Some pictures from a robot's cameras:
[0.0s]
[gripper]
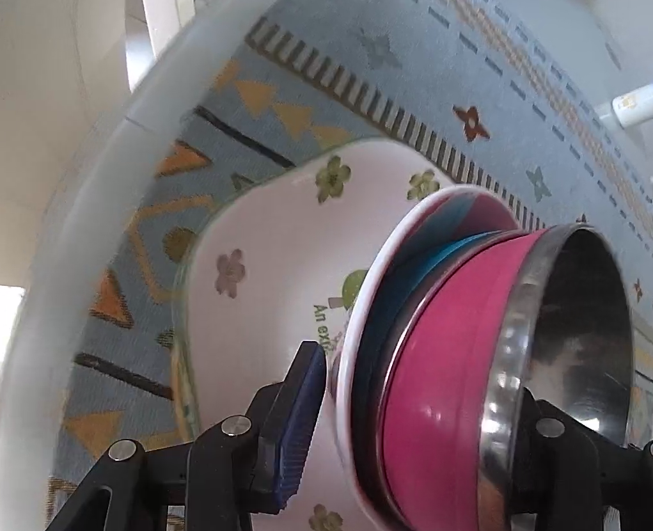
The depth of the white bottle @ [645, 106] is 49.7cm.
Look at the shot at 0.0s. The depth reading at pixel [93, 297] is 15.0cm.
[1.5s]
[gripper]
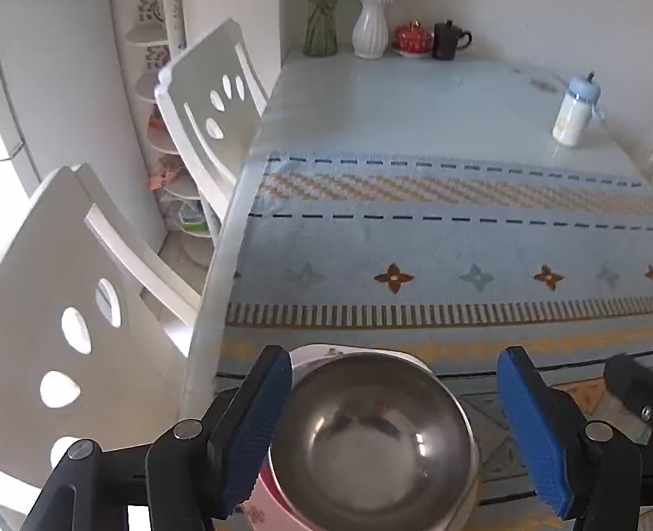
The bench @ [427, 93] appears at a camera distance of 77.9cm.
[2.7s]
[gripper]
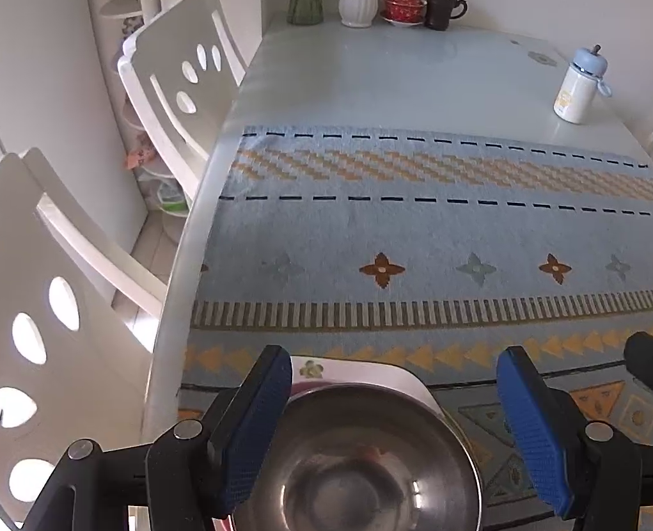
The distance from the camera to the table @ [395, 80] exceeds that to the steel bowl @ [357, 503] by 47.2cm.
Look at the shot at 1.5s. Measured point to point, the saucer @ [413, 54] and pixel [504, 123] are 37.1cm apart.
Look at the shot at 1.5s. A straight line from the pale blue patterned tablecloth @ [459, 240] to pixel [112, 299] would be 43.2cm long.
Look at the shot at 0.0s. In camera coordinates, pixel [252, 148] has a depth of 19.9cm.
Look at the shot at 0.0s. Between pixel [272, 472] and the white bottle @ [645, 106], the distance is 79.4cm.
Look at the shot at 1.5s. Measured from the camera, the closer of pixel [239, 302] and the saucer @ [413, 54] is pixel [239, 302].
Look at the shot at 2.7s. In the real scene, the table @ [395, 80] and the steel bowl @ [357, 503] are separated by 66.4cm, point to point.
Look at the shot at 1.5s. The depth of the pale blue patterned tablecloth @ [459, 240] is 48.7cm.
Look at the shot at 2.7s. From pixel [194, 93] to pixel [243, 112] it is 10.3cm.
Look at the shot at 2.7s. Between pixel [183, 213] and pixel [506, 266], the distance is 104.6cm.
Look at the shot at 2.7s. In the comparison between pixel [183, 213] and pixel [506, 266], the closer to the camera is pixel [506, 266].
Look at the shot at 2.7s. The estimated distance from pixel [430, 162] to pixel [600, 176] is 29.4cm.
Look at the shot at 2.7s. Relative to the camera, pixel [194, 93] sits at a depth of 58.4cm.
